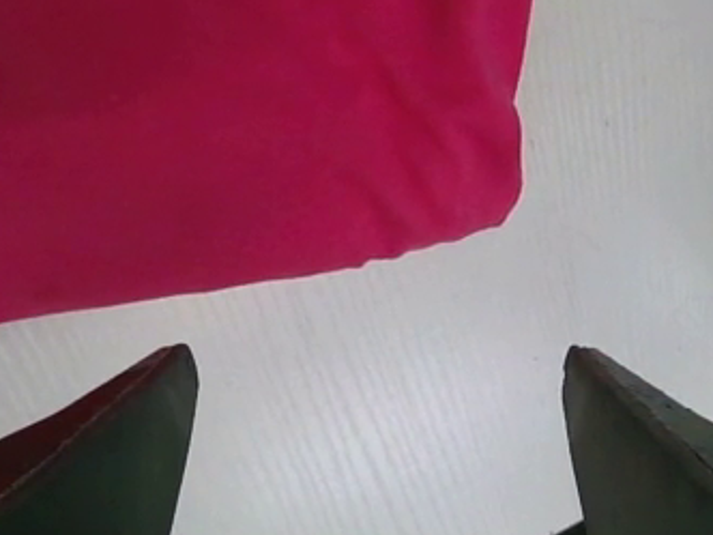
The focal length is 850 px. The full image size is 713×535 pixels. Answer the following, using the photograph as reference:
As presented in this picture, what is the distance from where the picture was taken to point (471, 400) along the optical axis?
0.351m

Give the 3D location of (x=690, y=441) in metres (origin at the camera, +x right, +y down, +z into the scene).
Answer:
(0.039, 0.020, 0.098)

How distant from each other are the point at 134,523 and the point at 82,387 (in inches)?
7.09

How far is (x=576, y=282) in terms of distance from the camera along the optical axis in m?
0.346

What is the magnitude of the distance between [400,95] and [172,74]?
0.062 meters

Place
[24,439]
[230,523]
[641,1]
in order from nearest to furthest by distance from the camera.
[24,439] → [641,1] → [230,523]

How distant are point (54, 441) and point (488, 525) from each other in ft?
1.037

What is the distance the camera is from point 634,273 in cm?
35.5

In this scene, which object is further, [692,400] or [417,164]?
[692,400]

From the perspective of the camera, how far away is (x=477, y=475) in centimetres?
36.9

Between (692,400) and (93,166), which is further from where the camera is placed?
(692,400)

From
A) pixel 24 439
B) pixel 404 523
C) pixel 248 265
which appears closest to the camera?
pixel 24 439

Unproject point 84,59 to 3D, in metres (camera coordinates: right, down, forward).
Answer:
(-0.064, -0.050, 0.202)

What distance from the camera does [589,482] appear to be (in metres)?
0.133

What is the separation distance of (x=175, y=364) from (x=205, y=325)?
155mm

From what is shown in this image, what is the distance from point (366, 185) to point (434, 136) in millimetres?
24

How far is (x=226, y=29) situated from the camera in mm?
211

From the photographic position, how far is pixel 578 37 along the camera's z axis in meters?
0.303

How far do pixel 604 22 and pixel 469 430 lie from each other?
0.173 m

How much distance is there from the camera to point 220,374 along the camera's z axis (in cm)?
30.3

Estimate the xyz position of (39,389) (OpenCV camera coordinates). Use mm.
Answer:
(-104, 40, 282)

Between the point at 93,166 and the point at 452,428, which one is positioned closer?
the point at 93,166

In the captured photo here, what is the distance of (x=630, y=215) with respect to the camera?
34.2 centimetres
